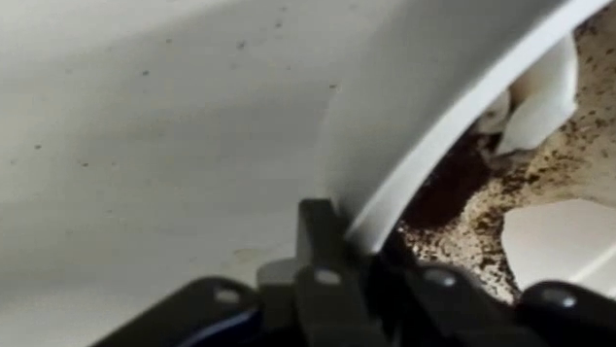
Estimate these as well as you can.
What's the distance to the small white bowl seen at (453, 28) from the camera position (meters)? 0.136
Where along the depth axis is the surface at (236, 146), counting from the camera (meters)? 0.252
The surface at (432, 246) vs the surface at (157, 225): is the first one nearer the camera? yep
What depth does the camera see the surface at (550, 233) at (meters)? 0.232
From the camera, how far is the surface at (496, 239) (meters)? 0.230
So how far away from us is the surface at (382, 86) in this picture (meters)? 0.146
